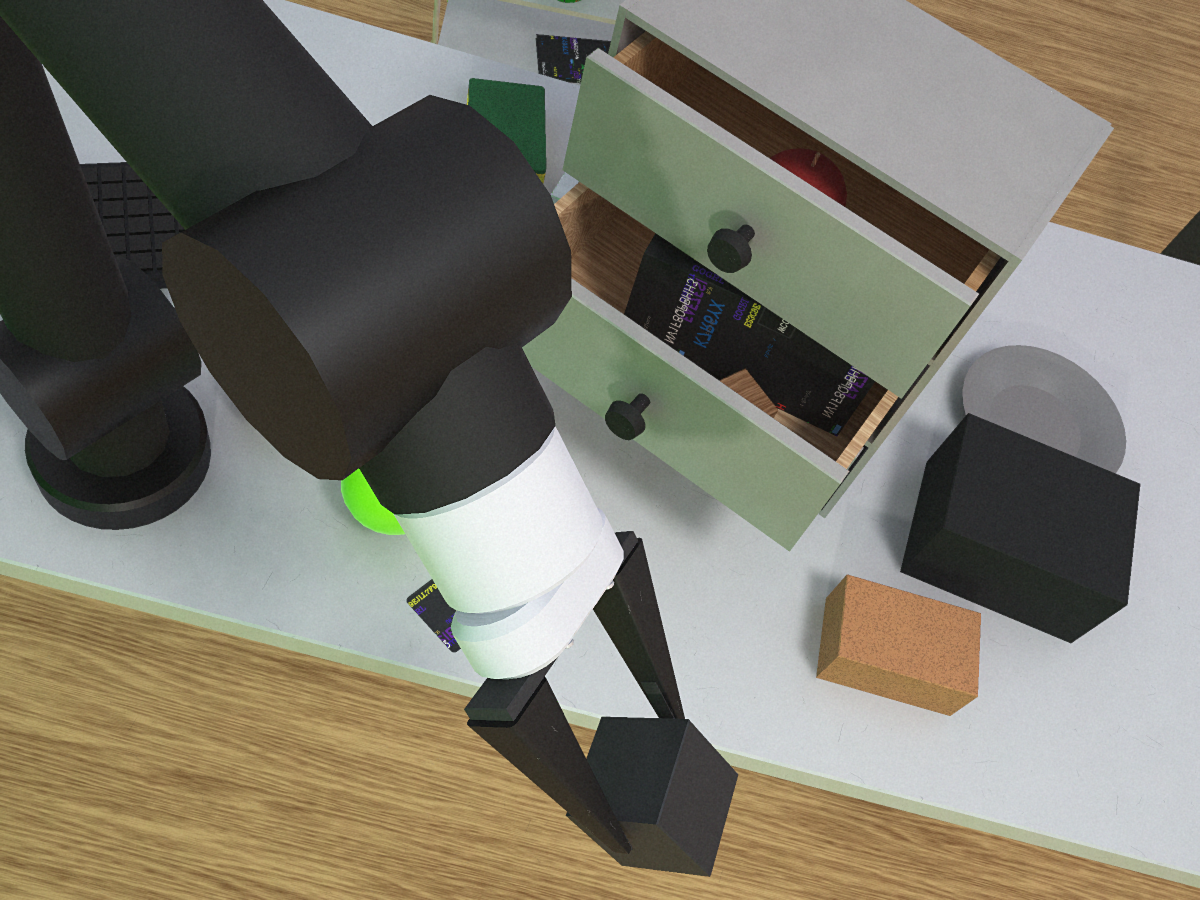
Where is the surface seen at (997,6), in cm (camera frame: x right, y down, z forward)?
(102.6, -114.5, 290.5)

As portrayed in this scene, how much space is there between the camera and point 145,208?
0.923 metres

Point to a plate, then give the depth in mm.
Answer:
[1047, 403], 1011 mm

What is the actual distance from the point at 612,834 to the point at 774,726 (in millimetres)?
392

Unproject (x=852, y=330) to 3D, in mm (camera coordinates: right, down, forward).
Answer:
(155, -73, 692)

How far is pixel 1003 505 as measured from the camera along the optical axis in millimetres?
850

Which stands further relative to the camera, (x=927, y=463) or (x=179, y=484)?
(x=927, y=463)

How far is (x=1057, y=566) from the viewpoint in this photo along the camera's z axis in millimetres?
831

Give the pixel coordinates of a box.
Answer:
(1024, 530)

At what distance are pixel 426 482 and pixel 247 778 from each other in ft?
4.543

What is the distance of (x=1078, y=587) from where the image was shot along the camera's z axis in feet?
2.721

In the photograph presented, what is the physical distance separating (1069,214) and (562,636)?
2.467 metres

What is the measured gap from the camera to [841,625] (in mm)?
811

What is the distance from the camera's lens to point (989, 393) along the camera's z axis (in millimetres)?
1000

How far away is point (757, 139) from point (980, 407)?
13.43 inches

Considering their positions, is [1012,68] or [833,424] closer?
[1012,68]

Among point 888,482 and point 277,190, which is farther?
point 888,482

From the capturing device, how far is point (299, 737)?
164.5cm

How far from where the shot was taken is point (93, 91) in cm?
35.9
